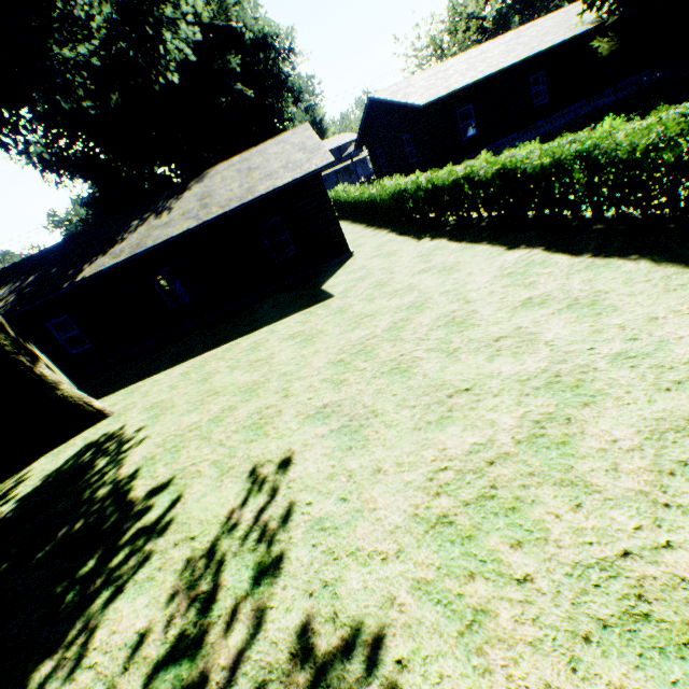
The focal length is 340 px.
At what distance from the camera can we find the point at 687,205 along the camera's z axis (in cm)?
581

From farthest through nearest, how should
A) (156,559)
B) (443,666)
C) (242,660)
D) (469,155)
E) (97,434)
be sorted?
(469,155)
(97,434)
(156,559)
(242,660)
(443,666)

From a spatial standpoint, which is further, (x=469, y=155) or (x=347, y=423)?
(x=469, y=155)

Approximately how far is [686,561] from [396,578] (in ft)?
6.68

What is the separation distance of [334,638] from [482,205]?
35.3ft

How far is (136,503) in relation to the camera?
547 cm

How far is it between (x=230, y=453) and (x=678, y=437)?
551 centimetres

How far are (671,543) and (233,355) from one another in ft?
30.3

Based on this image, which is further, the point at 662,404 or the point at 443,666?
the point at 662,404

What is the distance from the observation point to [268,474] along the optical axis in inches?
189

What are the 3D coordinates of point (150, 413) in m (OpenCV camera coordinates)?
(-4.80, 1.71, 8.51)

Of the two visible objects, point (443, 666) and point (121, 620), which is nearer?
point (443, 666)

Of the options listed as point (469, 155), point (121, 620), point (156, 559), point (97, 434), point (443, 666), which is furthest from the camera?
point (469, 155)

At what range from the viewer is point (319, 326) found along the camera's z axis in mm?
9023

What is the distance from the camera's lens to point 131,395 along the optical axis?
1038 centimetres

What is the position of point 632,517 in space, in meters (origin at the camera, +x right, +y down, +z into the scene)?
(2.22, 1.33, 2.66)

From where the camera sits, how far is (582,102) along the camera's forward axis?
21500 millimetres

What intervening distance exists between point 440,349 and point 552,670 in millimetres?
4129

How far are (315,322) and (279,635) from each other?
7.18 metres

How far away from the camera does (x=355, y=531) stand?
350cm

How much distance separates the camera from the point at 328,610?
9.69 feet

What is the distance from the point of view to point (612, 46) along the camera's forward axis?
18.0 m

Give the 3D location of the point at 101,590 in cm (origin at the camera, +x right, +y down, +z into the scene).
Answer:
(-295, 299, 418)
